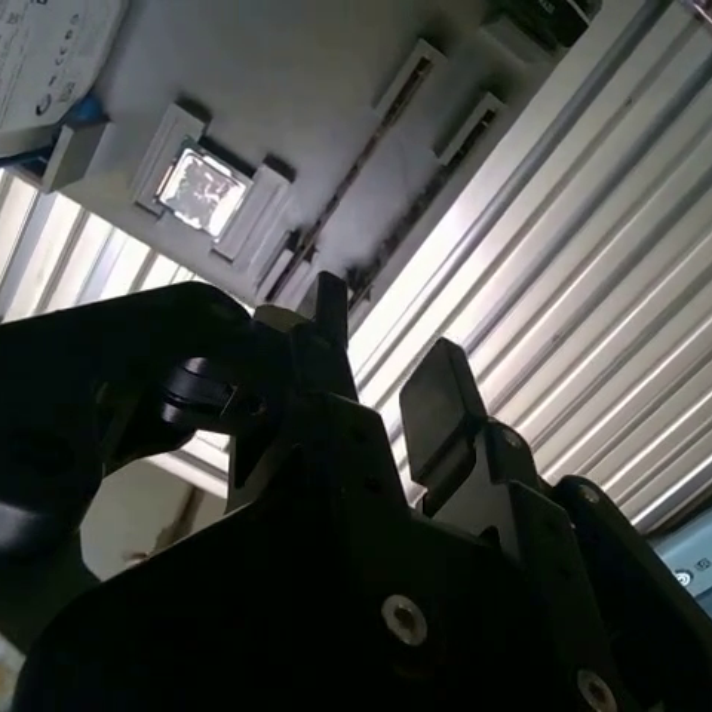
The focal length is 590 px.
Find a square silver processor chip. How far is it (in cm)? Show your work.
Location: (203, 192)
Endpoints: (170, 171), (235, 212)
Apparent span = √((235 − 170)² + (212 − 171)²) = 77 px
True span ≈ 3.6 cm
Distance = focal length × true span / apparent span = 590 × 3.6 / 77 = 27.6 cm
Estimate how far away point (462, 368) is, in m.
0.14
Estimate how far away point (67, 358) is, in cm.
8.2
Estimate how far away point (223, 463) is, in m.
0.38
